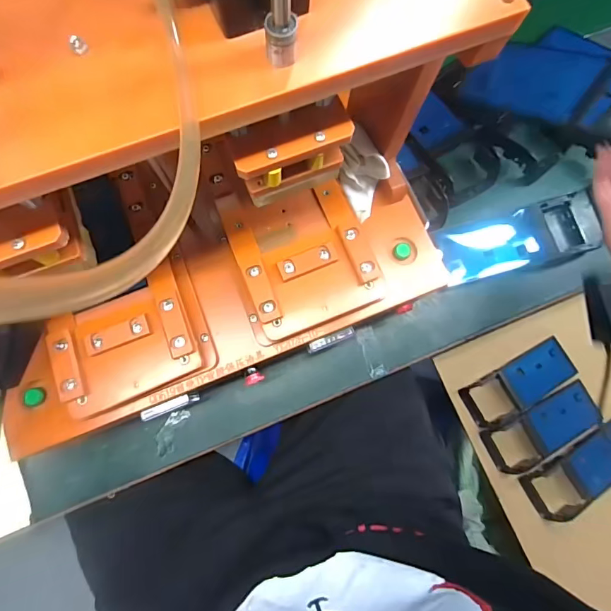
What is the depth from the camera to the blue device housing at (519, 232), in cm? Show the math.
Edge pixels: (444, 264), (598, 218)
Physical size across the line of sight ≈ 20.7 cm
Apparent size = √((598 - 444)² + (264 - 218)²) = 161 px
Focal length ≈ 400 px
Distance from the camera = focal length × physical size / apparent size = 400 × 20.7 / 161 = 51.4 cm
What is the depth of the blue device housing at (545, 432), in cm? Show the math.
Edge pixels: (484, 445), (599, 412)
Physical size across the line of sight ≈ 21.0 cm
Apparent size = √((599 - 484)² + (445 - 412)²) = 120 px
Distance from the camera = focal length × physical size / apparent size = 400 × 21.0 / 120 = 70.0 cm
